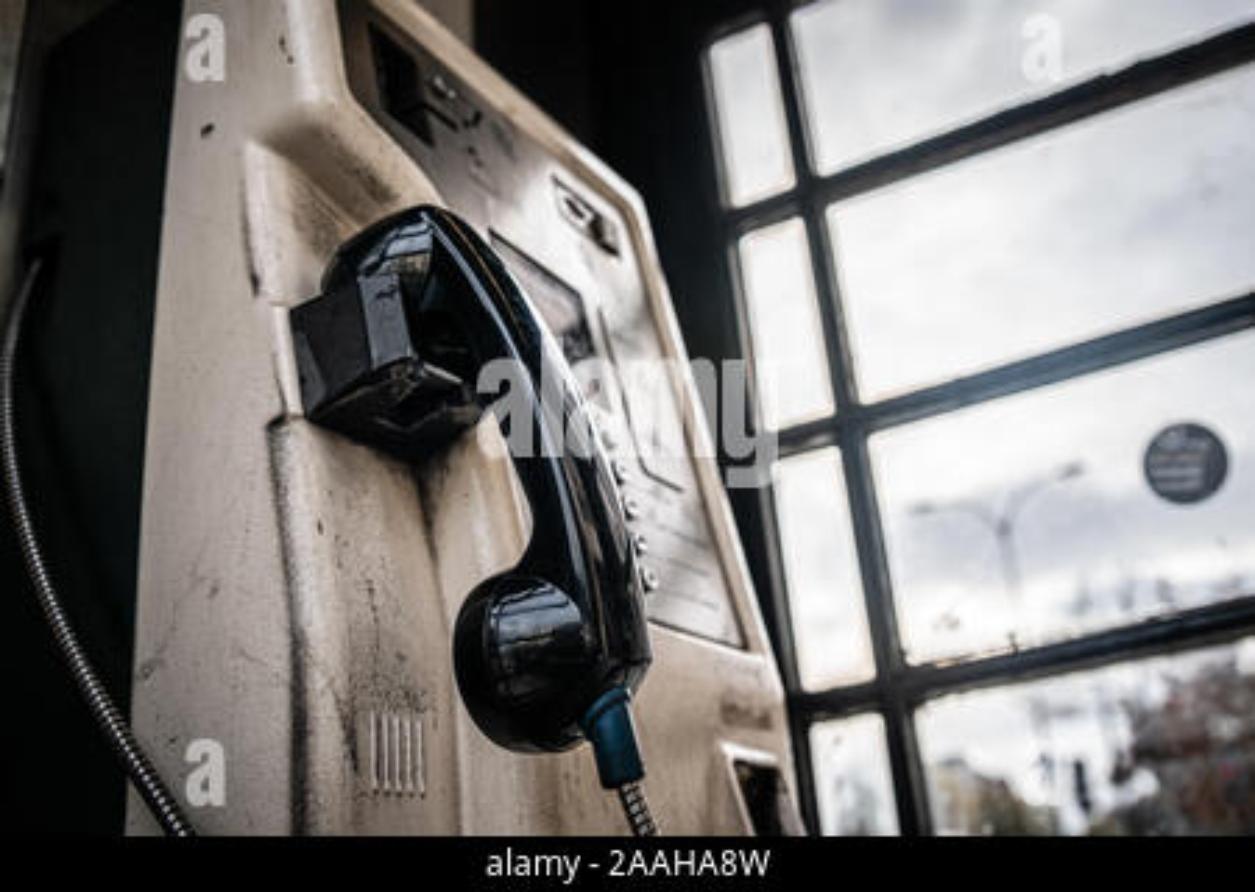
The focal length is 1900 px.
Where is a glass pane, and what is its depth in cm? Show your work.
Location: (821, 572)
Edge pixels: (807, 455), (838, 684)
Size in the image = √((838 - 807)² + (684 - 455)²) = 231 px
Actual size ≈ 21.0 cm
Depth = focal length · actual size / size in the image = 1900 · 21.0 / 231 = 172.7 cm
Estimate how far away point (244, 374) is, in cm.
115.7
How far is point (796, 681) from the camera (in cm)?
169.8
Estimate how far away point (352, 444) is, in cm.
116.0
